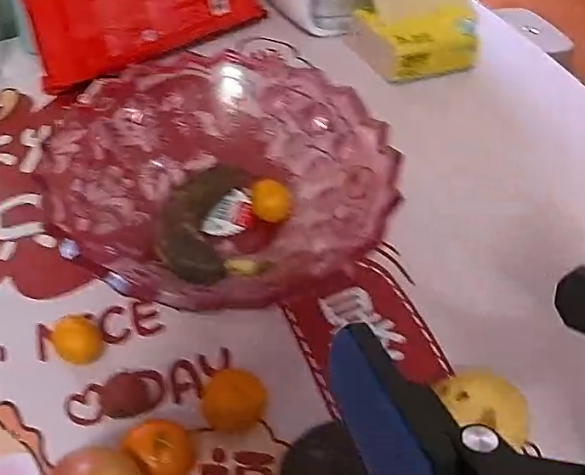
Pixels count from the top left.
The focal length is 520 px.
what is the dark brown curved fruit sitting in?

it's sitting in the pinkish-red glass bowl.

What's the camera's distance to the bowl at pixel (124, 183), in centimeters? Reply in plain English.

The bowl at pixel (124, 183) has a depth from the camera of 43.2cm.

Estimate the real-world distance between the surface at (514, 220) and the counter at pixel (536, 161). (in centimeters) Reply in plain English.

The counter at pixel (536, 161) lies at a distance from the surface at (514, 220) of about 9.9cm.

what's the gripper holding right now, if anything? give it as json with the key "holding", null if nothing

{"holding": null}

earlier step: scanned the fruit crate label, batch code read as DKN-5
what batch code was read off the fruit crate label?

the batch code was DKN-5.

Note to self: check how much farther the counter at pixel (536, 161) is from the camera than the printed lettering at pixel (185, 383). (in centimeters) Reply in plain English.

How much farther the counter at pixel (536, 161) is than the printed lettering at pixel (185, 383) from the camera: 17.9cm.

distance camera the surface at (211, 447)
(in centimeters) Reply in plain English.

The surface at (211, 447) sits 30.8cm from the camera.

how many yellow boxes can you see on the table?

just one

